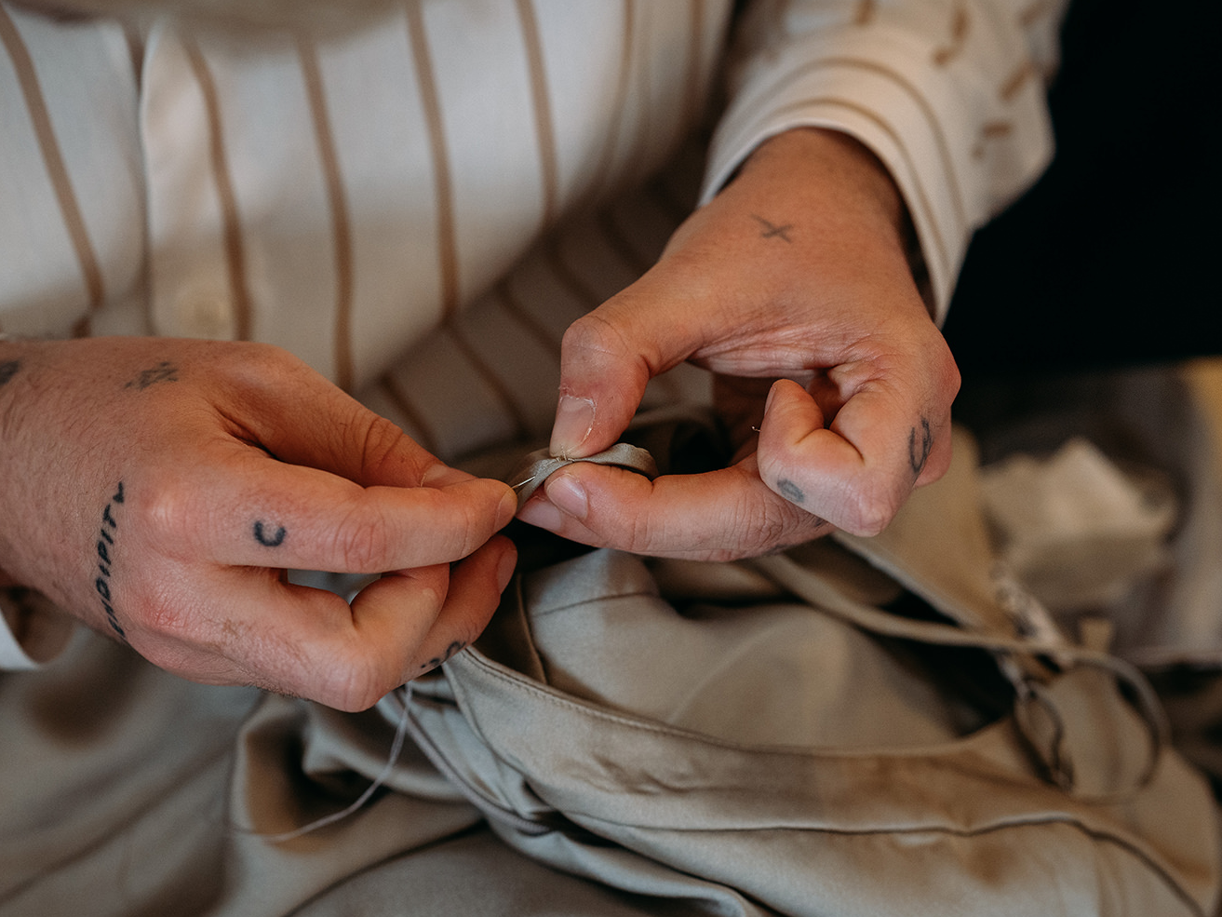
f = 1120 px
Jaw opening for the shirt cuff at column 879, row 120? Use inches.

Approximately 2.8 inches.

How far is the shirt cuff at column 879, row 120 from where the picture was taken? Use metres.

0.279 metres from the camera.

